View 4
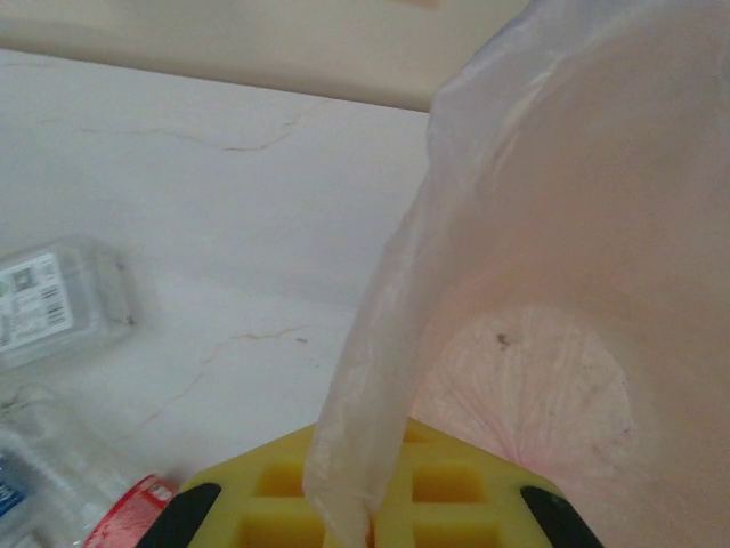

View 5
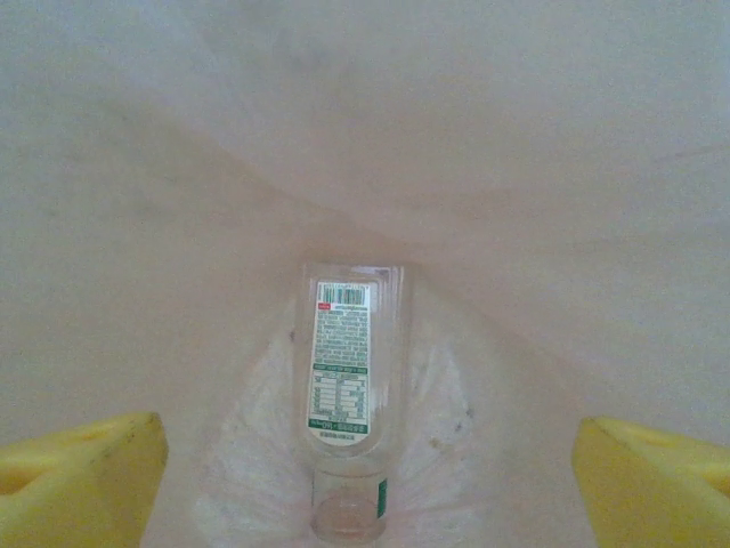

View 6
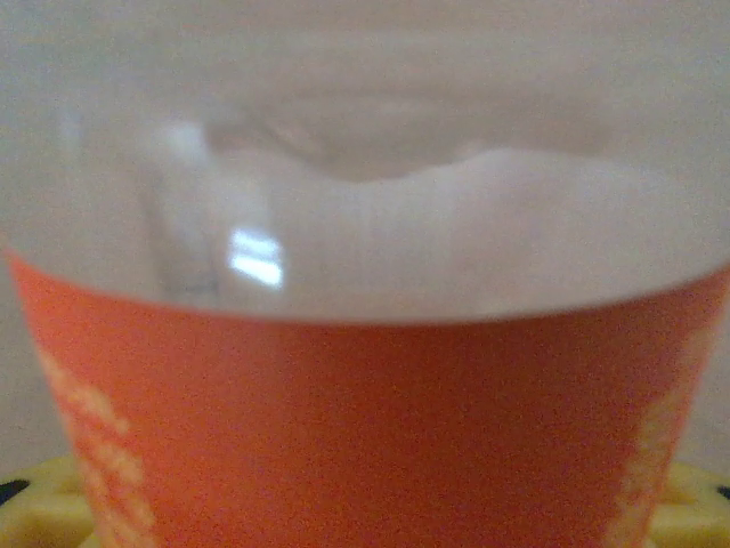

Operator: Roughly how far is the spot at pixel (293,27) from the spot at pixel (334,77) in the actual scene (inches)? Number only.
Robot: 1.6
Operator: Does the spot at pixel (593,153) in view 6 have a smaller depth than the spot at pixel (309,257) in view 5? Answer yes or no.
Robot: Yes.
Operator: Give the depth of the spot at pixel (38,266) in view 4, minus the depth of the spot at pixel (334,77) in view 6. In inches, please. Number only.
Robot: 2.6
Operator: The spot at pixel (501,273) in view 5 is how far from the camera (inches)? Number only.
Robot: 11.8
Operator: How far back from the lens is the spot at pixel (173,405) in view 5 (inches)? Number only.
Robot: 10.7
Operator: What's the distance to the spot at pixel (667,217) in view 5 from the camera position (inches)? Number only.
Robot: 12.3
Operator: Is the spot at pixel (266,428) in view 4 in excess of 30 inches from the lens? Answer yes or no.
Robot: No.
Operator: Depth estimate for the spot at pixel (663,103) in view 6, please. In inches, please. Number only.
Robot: 10.1
